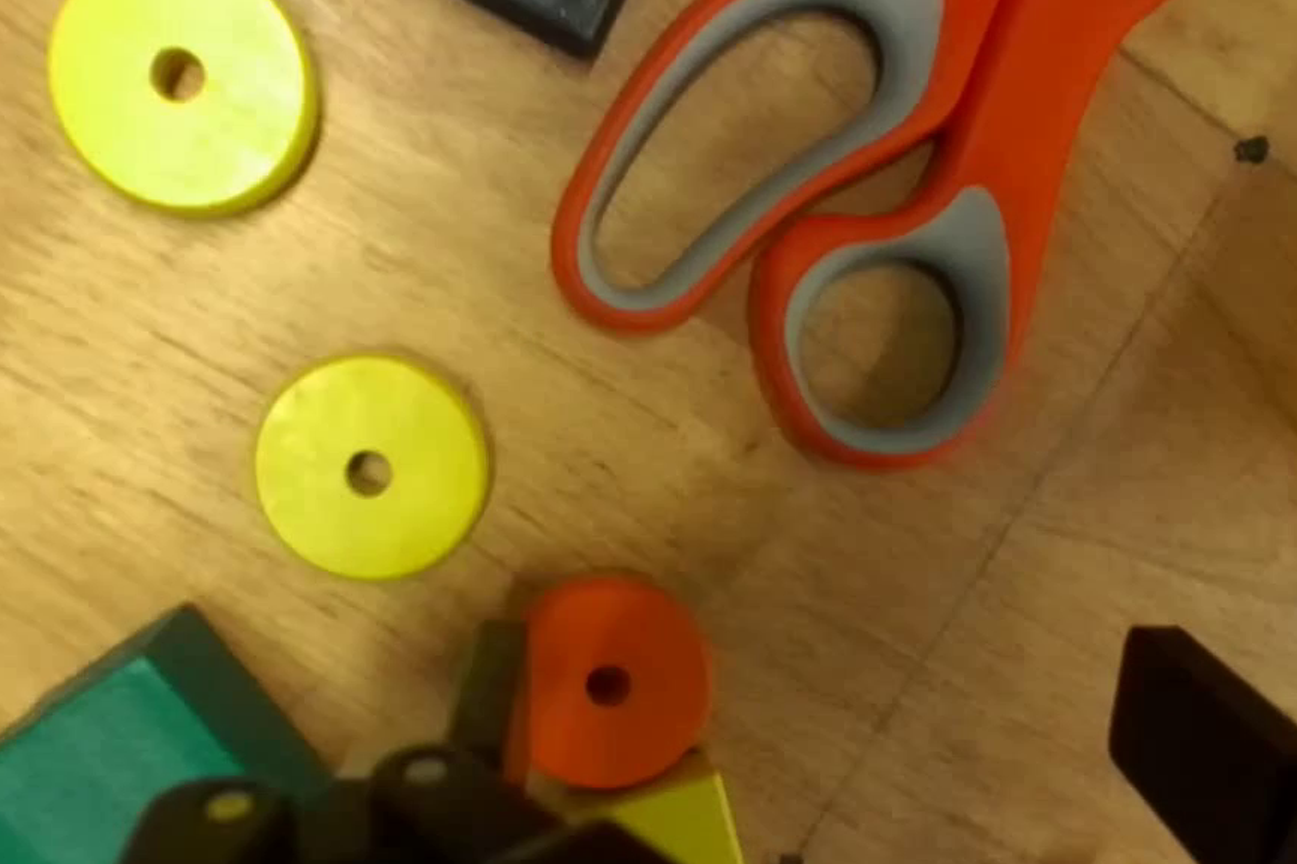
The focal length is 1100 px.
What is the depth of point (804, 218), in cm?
17.9
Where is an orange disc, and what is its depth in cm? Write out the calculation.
Position in the image: (620, 656)
Opposite edges: (620, 576), (620, 788)
Apparent size = 788 − 576 = 212 px
Real size ≈ 3.7 cm
Distance from the camera = focal length × real size ÷ apparent size = 1100 × 3.7 ÷ 212 = 19.2 cm
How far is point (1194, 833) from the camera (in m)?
0.139
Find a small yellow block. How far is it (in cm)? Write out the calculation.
Position in the image: (186, 96)
Opposite edges: (53, 93), (318, 93)
Apparent size = 318 − 53 = 265 px
Real size ≈ 3.7 cm
Distance from the camera = focal length × real size ÷ apparent size = 1100 × 3.7 ÷ 265 = 15.4 cm
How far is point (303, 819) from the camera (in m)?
0.114
